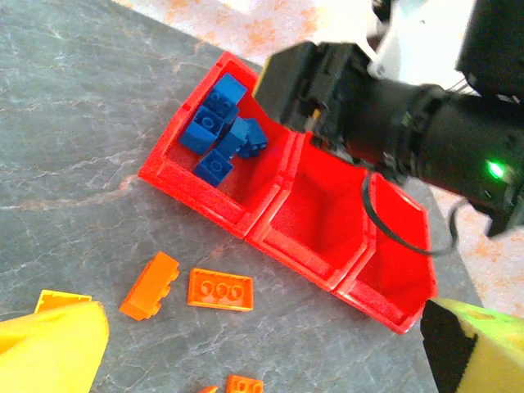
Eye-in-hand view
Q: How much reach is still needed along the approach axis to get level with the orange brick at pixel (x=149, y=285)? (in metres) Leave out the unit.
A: 0.126
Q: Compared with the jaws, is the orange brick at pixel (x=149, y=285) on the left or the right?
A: left
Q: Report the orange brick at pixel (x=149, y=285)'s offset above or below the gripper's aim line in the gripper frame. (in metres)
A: 0.100 down
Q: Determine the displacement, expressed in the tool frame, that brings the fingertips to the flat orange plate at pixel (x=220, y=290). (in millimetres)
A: 40 left, 143 down, 169 forward
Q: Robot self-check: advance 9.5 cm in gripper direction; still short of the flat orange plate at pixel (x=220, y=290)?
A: yes
